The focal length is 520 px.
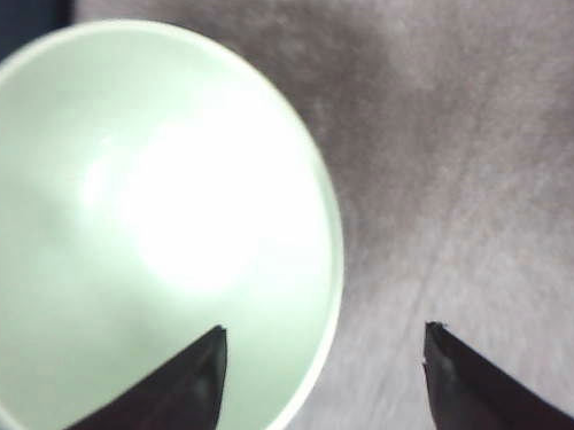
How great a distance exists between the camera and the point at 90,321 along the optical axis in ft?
0.693

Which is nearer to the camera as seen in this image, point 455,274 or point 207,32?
point 455,274

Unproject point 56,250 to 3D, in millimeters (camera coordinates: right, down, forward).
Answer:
(-90, 14, 211)

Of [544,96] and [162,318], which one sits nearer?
[544,96]

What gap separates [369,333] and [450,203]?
0.186 feet

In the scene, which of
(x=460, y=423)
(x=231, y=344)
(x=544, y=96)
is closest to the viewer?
(x=460, y=423)

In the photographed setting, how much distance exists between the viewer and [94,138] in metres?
0.205

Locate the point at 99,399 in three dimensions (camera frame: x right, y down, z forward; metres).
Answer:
(-0.067, 0.066, 0.191)

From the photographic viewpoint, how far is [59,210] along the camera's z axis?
21.1 centimetres

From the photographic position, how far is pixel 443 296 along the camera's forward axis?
0.599ft

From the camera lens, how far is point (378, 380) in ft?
0.630

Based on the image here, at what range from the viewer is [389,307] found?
0.189 metres

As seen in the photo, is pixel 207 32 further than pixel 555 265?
Yes

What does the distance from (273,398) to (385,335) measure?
0.055 metres

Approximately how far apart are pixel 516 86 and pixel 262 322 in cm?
11.9

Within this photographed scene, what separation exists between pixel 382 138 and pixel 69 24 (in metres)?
0.137

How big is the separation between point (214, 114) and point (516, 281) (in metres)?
0.121

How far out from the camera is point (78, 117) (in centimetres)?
19.4

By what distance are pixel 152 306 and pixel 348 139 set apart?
0.350ft

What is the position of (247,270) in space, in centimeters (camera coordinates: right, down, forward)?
(-1.5, 2.1, 20.2)

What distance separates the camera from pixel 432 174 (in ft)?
0.594

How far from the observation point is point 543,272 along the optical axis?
0.172 meters

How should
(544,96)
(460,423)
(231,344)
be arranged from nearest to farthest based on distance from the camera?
(460,423)
(544,96)
(231,344)
